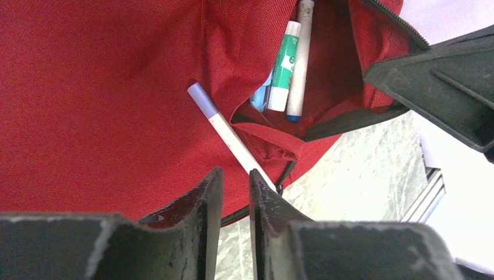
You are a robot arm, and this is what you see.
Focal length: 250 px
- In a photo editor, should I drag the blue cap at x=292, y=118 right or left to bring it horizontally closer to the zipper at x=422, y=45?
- right
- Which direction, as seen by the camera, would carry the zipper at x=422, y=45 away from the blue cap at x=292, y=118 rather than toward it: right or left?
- right
